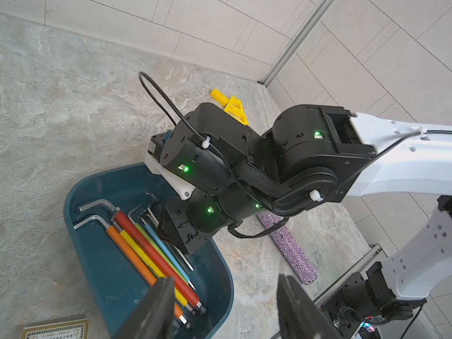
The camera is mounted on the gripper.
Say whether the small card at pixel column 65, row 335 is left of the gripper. Yep
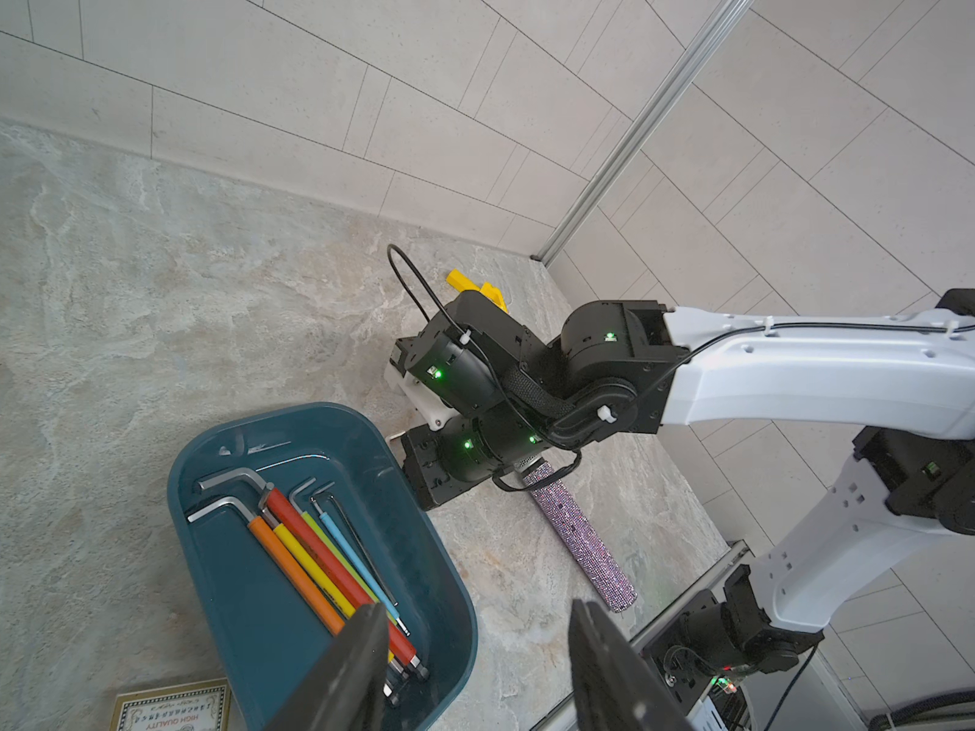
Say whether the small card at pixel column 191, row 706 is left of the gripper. Yep
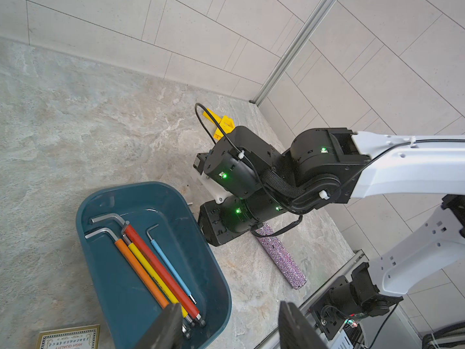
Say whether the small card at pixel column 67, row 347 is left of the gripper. Yep
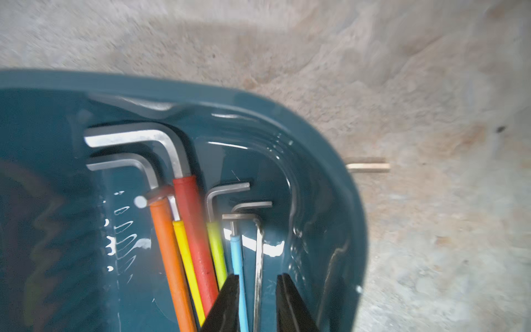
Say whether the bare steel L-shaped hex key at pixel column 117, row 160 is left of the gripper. Yep
